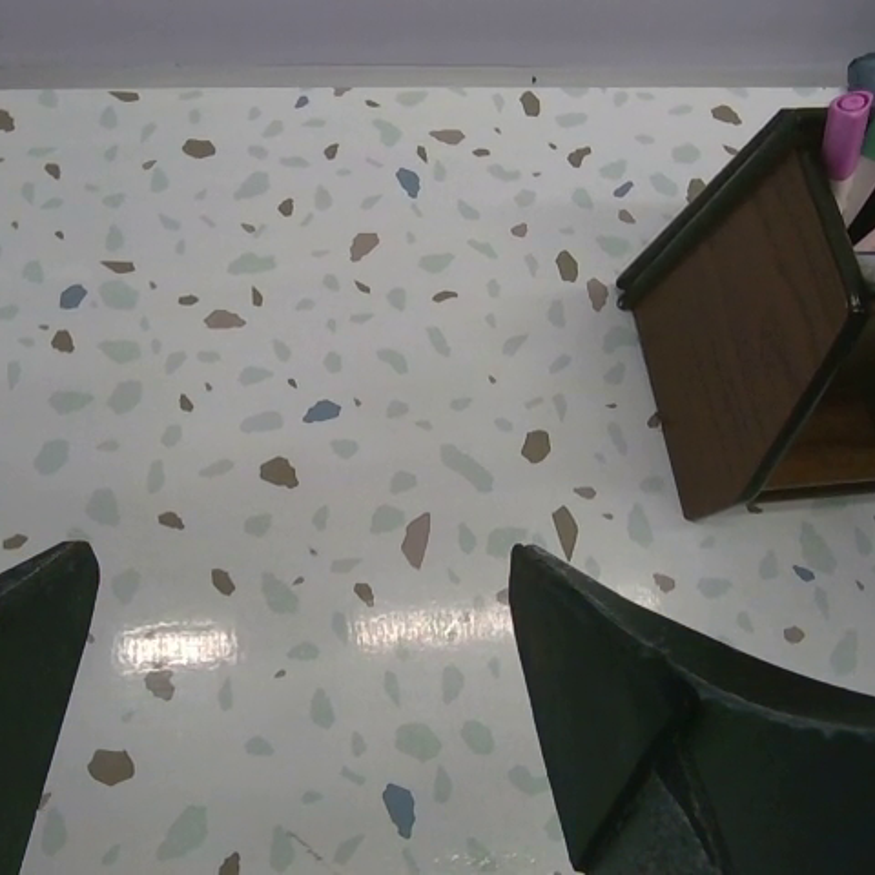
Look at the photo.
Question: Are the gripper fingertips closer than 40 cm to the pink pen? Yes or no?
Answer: Yes

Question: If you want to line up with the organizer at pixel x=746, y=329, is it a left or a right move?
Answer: To bring the tool in line with the organizer, nudge it right.

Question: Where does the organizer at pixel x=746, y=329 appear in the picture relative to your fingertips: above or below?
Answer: In the picture, the organizer at pixel x=746, y=329 is above the fingertips.

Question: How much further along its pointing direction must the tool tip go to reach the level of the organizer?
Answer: The forward offset of the organizer from the gripper's fingertips along the gripper's axis is 15.5 cm.

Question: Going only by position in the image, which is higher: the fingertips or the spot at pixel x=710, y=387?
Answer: In the image, the spot at pixel x=710, y=387 appears higher than the fingertips.

